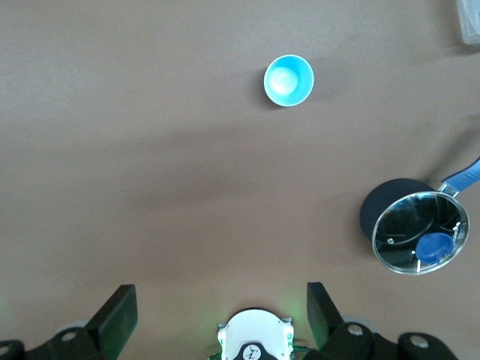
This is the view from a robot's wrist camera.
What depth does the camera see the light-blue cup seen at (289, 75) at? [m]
0.514
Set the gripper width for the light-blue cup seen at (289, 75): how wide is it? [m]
0.084
